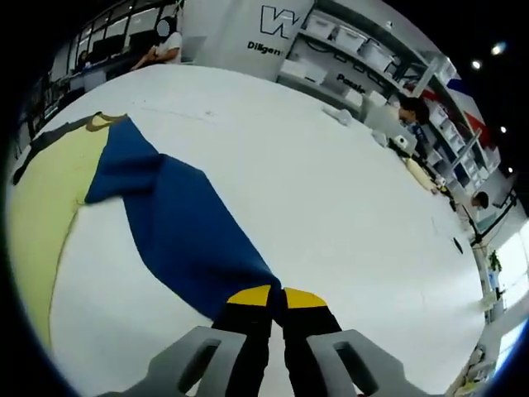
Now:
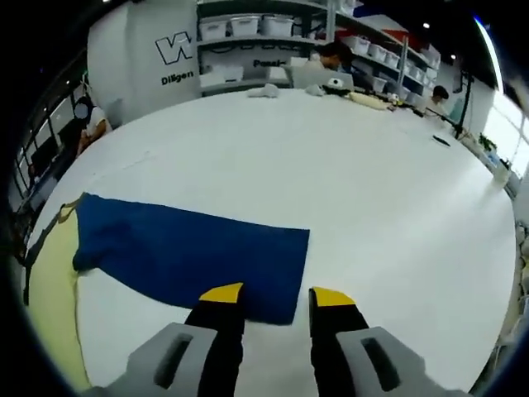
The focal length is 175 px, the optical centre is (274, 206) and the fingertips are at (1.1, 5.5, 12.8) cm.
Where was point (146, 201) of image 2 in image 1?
[185, 161]
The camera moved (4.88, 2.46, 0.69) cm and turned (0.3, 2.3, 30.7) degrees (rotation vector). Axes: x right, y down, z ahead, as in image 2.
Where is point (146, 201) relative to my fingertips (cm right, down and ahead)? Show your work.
In image 1: (185, 161)
Lens distortion: too large to triangulate
Estimated depth ~ 19.3 cm
Right of the camera ~ -17.5 cm
Down from the camera ~ -0.7 cm
From the fingertips = (right, down, depth) - fingertips = (-17.5, -0.7, 19.3) - (1.1, 5.5, 12.8) = (-18.6, -6.2, 6.5) cm
If I closed now, would that point be between the fingertips? no
